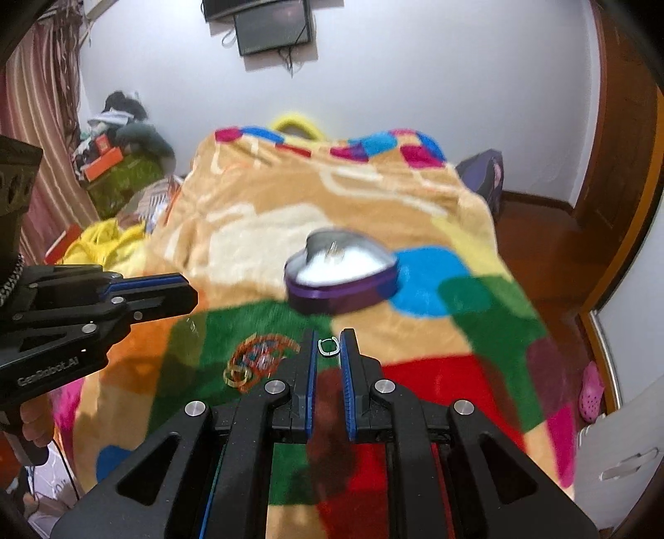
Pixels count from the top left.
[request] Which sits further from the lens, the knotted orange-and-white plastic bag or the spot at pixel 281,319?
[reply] Not in the image.
